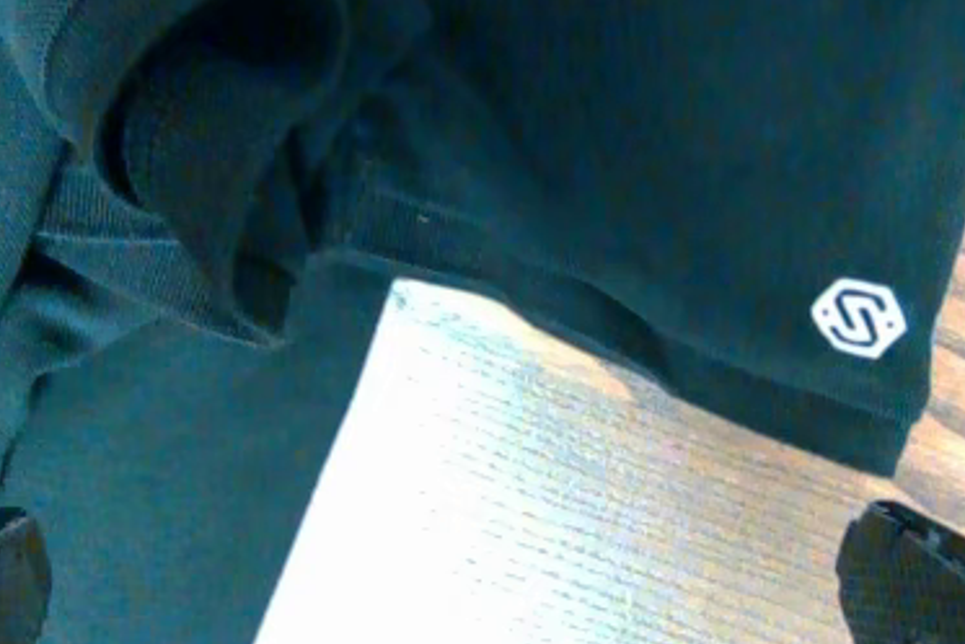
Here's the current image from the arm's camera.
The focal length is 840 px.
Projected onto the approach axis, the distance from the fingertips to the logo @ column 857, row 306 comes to 9.1 cm.
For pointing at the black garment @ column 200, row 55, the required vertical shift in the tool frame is up.
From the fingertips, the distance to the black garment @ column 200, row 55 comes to 7.7 cm.
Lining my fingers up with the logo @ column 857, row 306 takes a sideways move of 9.2 cm to the right.
